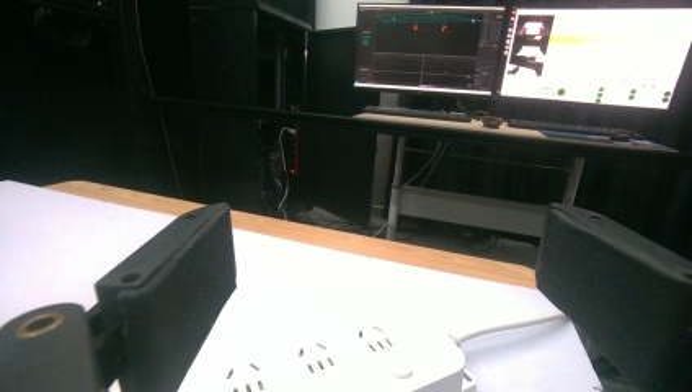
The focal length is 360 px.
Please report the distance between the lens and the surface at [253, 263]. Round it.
~38 cm
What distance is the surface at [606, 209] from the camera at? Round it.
~184 cm
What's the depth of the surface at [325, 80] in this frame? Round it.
~214 cm
